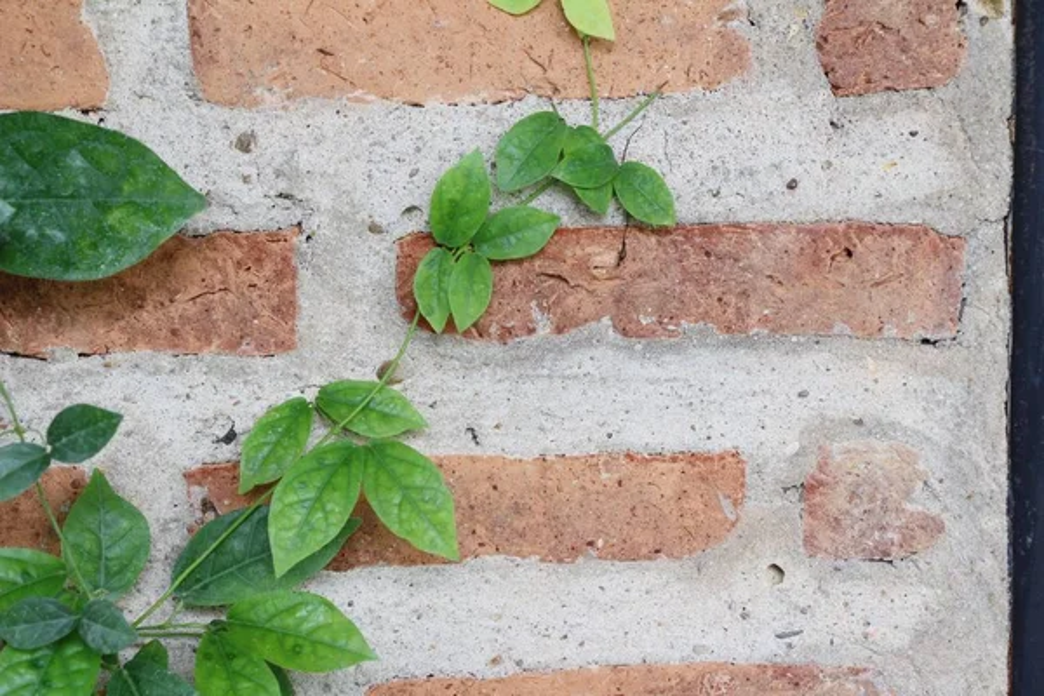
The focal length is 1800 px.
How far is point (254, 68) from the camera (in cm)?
63.7
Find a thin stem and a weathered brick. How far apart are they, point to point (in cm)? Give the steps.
Thin stem: pixel (202, 557), depth ≈ 64.4 cm
Weathered brick: pixel (726, 281), depth ≈ 64.3 cm
Gap across the image ≈ 21.2 cm
Depth gap = 64.4 − 64.3 = 0.1 cm
Distance = √(gap across the image² + depth gap²) = √(21.2² + 0.1²) = 21.2 cm
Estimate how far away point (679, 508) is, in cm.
64.9
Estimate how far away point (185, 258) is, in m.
0.644
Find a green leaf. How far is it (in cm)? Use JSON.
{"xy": [244, 562], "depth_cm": 64.5}
